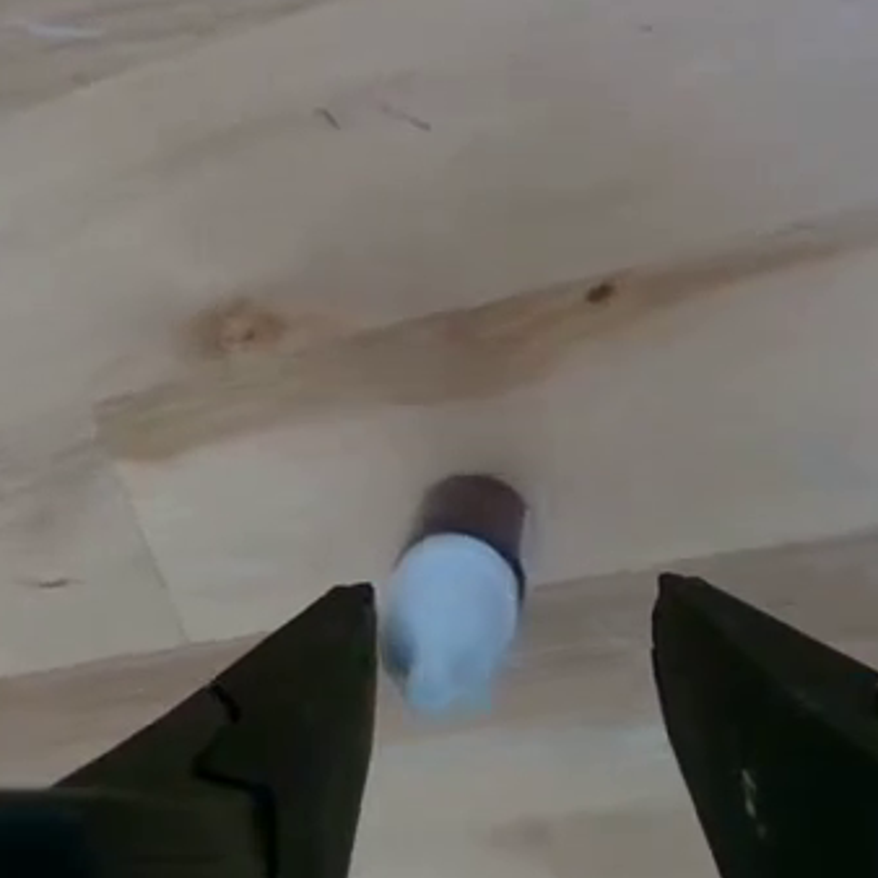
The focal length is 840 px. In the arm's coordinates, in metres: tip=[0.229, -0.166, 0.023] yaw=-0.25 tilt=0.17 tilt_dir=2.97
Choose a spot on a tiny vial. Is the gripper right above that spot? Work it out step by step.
Tiny vial: at (458, 596)
Where the gripper would land: (508, 599)
Gap right in the picture ≈ -0.005 m
Gap up in the picture ≈ 0.005 m
Picture right, in the arm's axes = (cos(yaw), sin(yaw)) = (cos(-0.25), sin(-0.25)) = (0.969, -0.247)
Picture up, in the arm's axes = (-sin(yaw), cos(yaw)) = (0.247, 0.969)
Move = gap right · picture right + gap up · picture up = -0.005 · (0.969, -0.247) + 0.005 · (0.247, 0.969) = (-0.004, 0.006) m
Target = tip + move = (0.229, -0.166) + (-0.004, 0.006) = (0.225, -0.160) m
Distance to move = √((-0.004)² + 0.006²) = 0.007 m
Lined up (within 0.02 m)? 0.007 < 0.02, so yes
